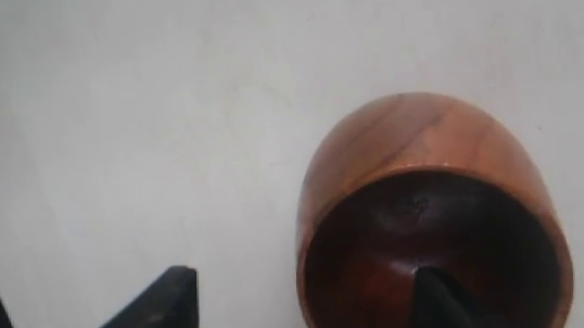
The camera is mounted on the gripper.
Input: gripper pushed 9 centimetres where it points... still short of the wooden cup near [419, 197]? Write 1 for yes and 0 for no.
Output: 0
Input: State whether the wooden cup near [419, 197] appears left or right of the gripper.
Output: right
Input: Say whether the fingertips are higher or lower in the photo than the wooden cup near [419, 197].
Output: lower
